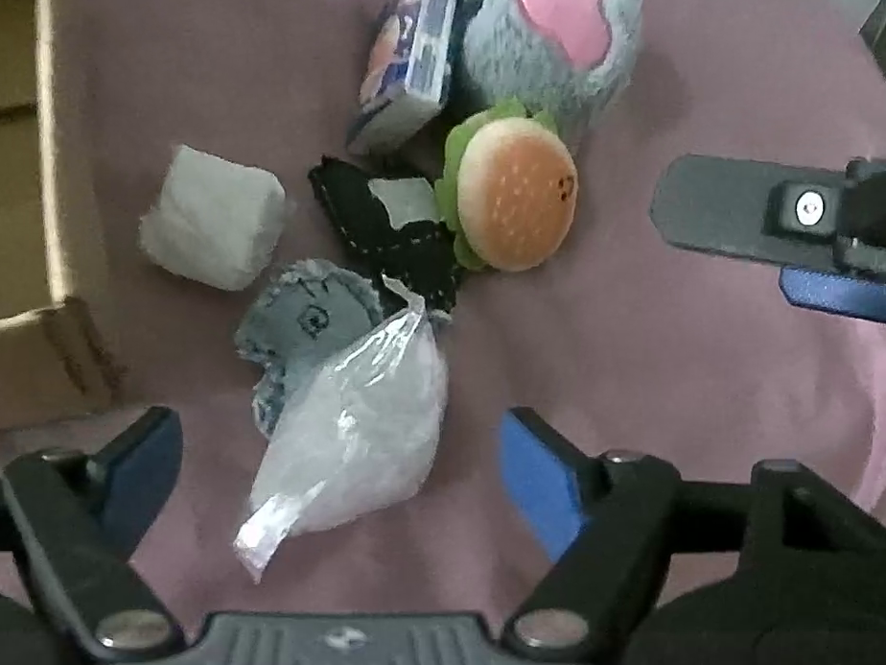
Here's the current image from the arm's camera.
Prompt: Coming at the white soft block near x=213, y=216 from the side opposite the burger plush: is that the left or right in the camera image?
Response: left

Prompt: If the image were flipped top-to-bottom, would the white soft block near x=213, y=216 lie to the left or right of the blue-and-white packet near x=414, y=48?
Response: left

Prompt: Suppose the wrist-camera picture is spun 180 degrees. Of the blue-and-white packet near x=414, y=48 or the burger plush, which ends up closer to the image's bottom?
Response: the blue-and-white packet

